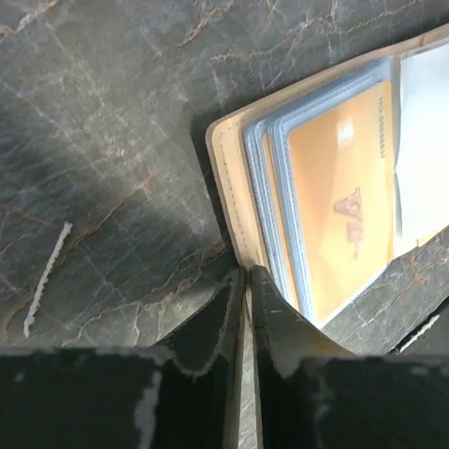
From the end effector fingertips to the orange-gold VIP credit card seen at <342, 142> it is 2 in.
